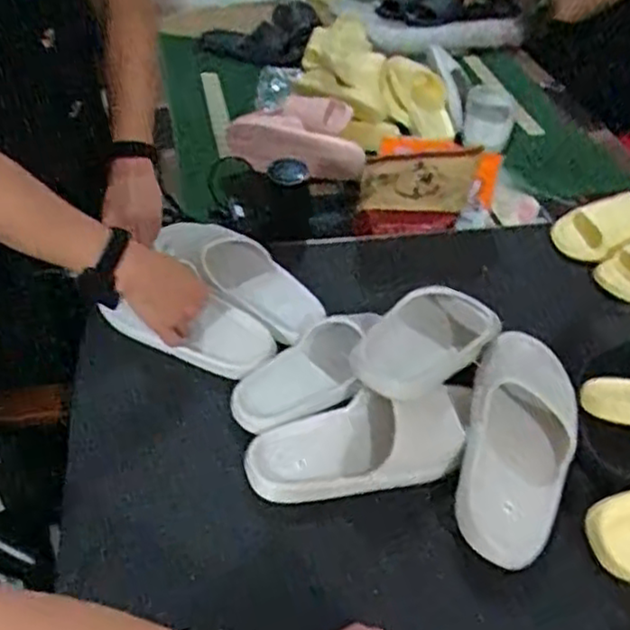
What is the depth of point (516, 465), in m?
0.706
